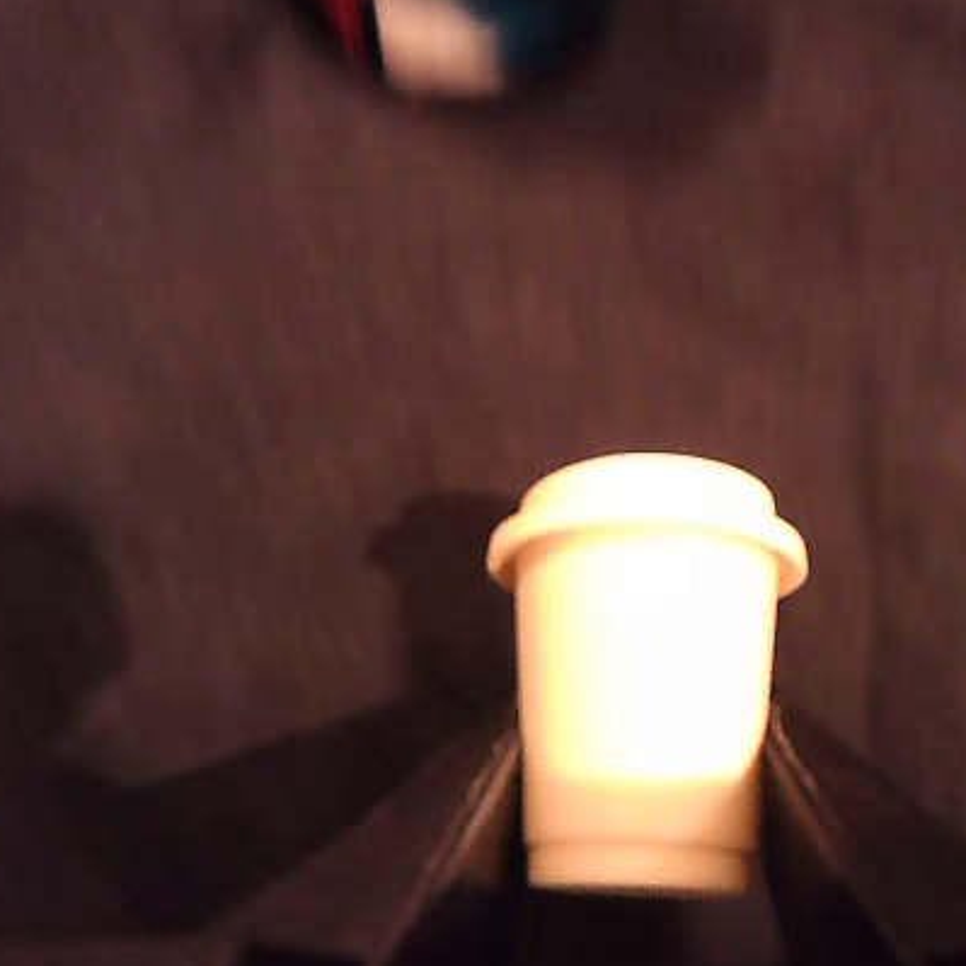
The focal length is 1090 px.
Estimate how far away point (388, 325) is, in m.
0.181
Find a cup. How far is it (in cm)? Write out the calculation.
Location: (647, 562)
Edge pixels: (646, 453), (646, 889)
Apparent size = 889 - 453 = 436 px
Actual size ≈ 4.5 cm
Distance = focal length * actual size / apparent size = 1090 * 4.5 / 436 = 11.2 cm
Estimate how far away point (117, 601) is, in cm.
14.8
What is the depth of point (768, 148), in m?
0.220
